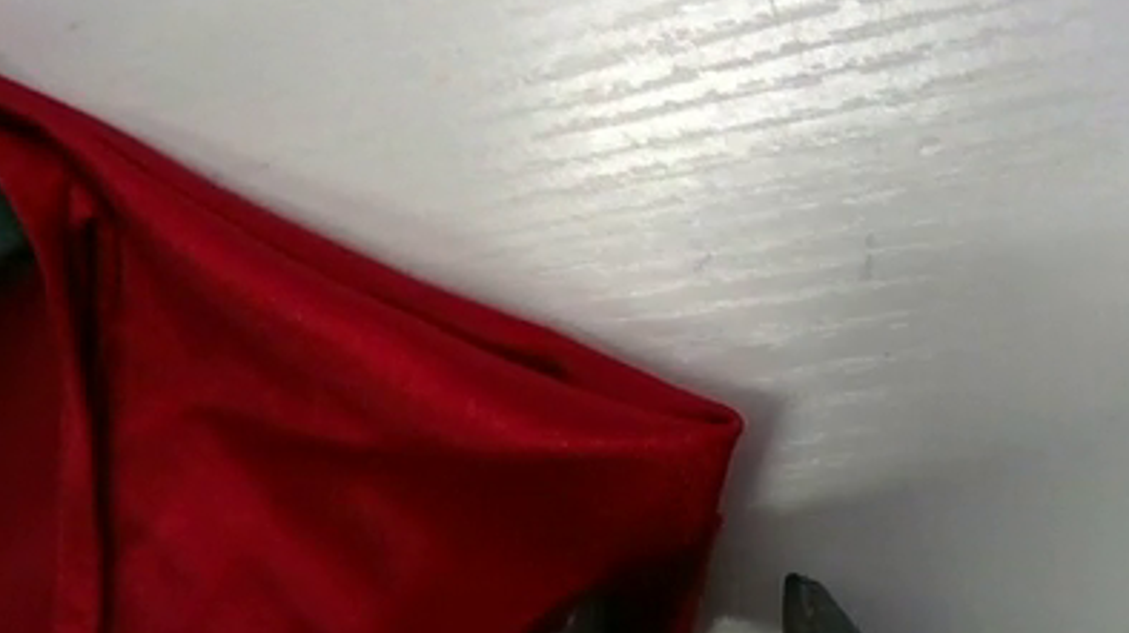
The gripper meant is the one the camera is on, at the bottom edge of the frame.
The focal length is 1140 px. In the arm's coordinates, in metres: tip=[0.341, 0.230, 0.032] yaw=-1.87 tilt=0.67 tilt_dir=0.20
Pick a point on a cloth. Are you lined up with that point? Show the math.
Cloth: at (227, 488)
Going straight down, the gripper lands at: (703, 602)
Offset right in the image ≈ -0.078 m
Offset up in the image ≈ 0.008 m
Image right, in the arm's axes = (cos(yaw), sin(yaw)) = (cos(-1.87), sin(-1.87)) = (-0.295, -0.956)
Image up, in the arm's axes = (-sin(yaw), cos(yaw)) = (0.956, -0.295)
Move = offset right · image right + offset up · image up = -0.078 · (-0.295, -0.956) + 0.008 · (0.956, -0.295) = (0.031, 0.072) m
Goal = tip + move = (0.341, 0.230) + (0.031, 0.072) = (0.372, 0.302) m
Distance to move = √(0.031² + 0.072²) = 0.078 m
Lined up (within 0.02 m)? 0.078 ≥ 0.02, so no
